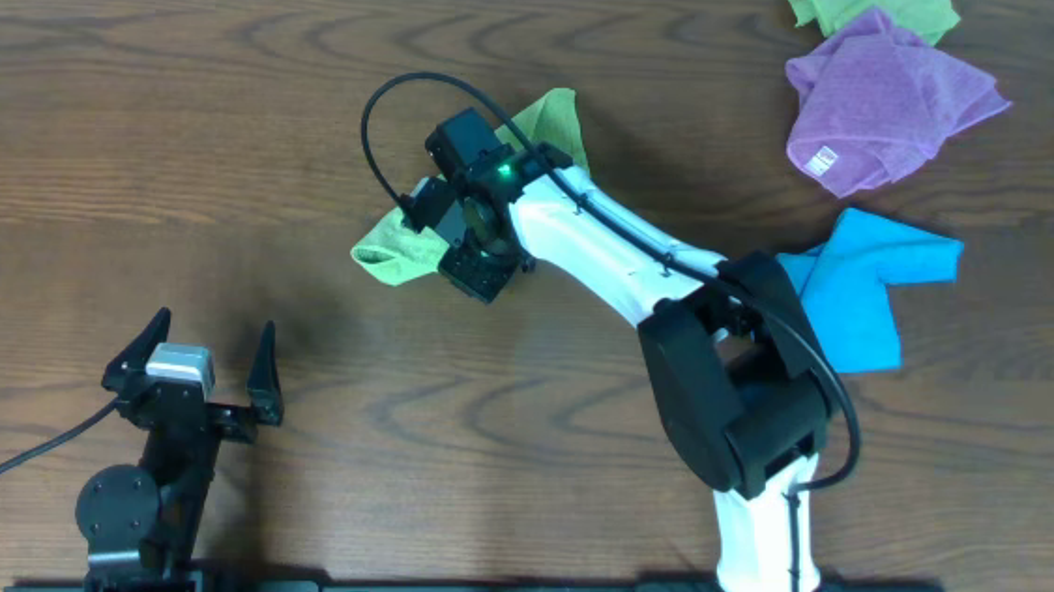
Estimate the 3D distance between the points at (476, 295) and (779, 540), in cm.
34.9
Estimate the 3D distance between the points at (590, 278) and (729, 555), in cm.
24.6
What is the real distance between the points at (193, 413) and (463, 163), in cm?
30.1
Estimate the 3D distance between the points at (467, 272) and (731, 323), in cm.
33.2
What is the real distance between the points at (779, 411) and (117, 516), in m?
0.436
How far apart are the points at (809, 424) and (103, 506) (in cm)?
46.3
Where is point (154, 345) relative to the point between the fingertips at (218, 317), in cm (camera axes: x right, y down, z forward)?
-5.4, 2.4, -0.4
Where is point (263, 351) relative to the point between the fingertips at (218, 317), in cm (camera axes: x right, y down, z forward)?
4.6, 2.7, -3.1
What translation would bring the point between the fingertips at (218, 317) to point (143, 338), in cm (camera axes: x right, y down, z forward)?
-5.3, 1.6, -3.3
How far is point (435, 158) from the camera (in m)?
0.761
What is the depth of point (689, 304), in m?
0.507
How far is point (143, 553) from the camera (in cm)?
57.5
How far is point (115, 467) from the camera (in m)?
0.593
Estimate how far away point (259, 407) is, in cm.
70.3
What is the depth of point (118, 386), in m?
0.699
